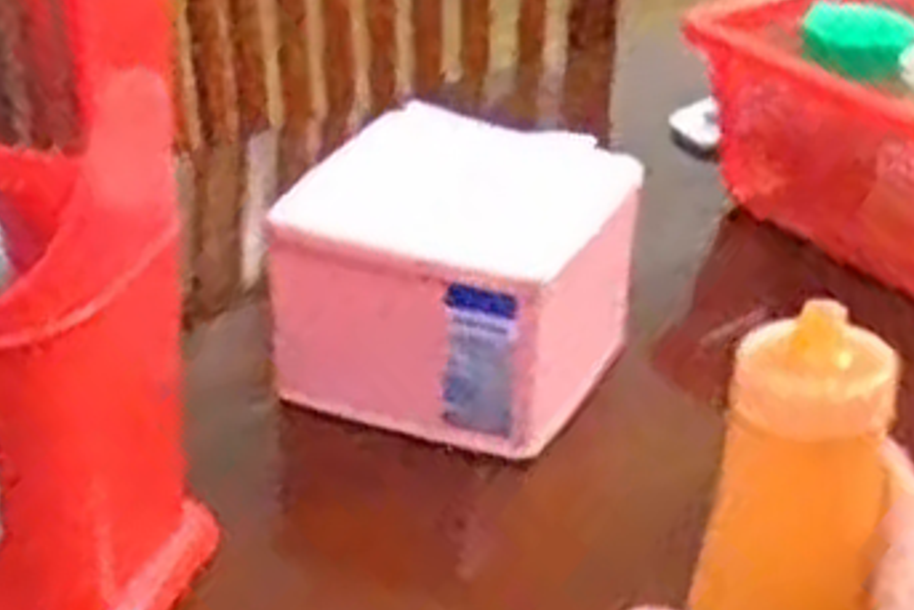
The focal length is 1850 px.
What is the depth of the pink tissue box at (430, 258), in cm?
82.0
